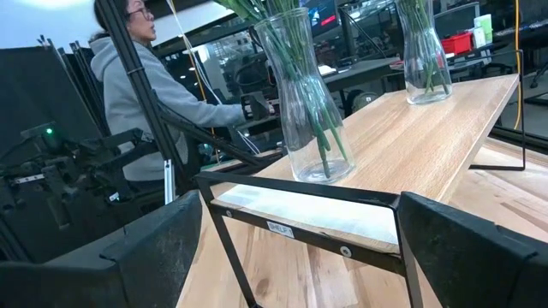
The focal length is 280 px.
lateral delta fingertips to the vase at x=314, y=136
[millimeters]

20 mm right

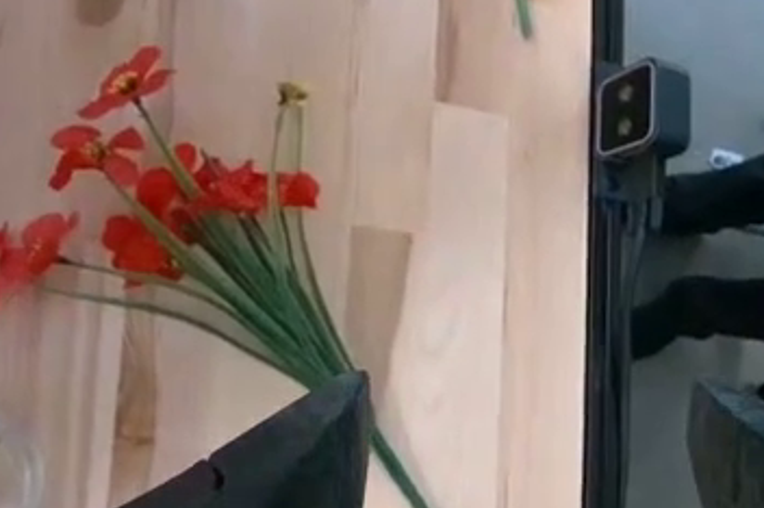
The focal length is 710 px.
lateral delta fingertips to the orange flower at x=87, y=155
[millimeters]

145 mm left

